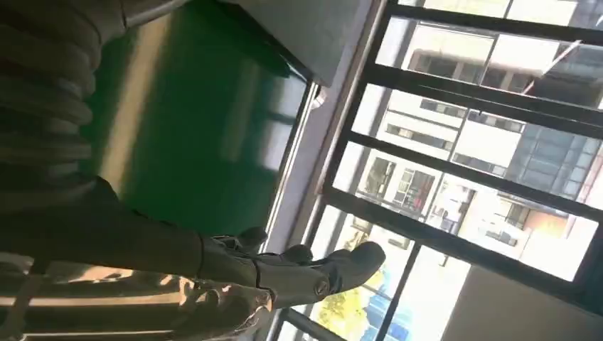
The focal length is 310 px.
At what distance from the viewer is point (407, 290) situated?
2256 millimetres

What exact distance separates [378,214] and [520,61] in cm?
153.5

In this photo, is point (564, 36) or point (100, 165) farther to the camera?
point (564, 36)

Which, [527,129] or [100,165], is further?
[527,129]

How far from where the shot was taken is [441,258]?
219.6 centimetres

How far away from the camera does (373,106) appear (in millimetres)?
2657

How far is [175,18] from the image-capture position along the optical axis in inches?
14.70

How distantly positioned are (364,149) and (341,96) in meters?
0.518

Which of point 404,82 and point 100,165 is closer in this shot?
point 100,165

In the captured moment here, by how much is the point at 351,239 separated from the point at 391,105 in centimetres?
117.7

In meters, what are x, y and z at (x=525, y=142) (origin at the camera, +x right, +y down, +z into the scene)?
(1.593, -0.214, 2.174)

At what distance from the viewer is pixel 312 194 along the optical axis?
2336mm

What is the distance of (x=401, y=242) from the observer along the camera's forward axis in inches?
91.88

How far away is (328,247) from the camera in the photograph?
256.3cm

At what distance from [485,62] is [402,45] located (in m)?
0.665

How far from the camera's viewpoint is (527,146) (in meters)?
2.166

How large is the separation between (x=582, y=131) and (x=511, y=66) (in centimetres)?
64.3

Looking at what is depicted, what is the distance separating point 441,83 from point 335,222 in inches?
54.92

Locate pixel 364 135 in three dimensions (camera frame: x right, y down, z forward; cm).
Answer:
(53.9, -32.1, 266.0)

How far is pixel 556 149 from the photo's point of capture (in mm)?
2089

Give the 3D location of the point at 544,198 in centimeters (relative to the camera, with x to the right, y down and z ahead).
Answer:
(164.6, 17.8, 206.7)
